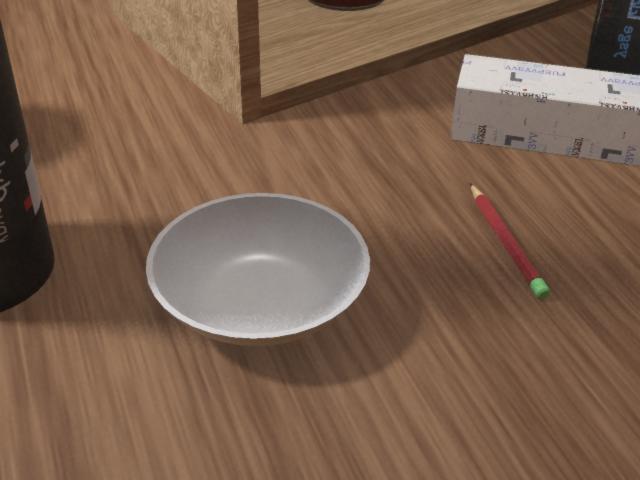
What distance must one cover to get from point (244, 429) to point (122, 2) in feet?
1.354

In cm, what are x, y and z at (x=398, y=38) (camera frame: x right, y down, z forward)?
(5.7, -14.7, 64.2)

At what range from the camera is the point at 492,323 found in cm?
43.4

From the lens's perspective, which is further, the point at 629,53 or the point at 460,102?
the point at 629,53

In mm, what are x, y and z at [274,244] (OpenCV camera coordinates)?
(-24, 2, 466)

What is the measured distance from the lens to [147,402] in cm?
39.2

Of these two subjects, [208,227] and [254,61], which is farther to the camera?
[254,61]

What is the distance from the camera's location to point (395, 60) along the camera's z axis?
627mm

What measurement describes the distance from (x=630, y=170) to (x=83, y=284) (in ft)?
1.086

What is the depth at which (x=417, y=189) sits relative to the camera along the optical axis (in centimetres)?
52.1

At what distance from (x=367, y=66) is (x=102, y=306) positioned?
0.895 ft

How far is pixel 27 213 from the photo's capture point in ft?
1.388

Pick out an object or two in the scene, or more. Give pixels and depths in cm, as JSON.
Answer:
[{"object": "pencil", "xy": [511, 245], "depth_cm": 47.1}]

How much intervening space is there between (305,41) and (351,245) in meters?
0.244

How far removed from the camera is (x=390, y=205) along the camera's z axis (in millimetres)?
508

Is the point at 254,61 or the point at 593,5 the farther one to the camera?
the point at 593,5

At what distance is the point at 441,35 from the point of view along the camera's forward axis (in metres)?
0.647

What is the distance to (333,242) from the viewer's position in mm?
453
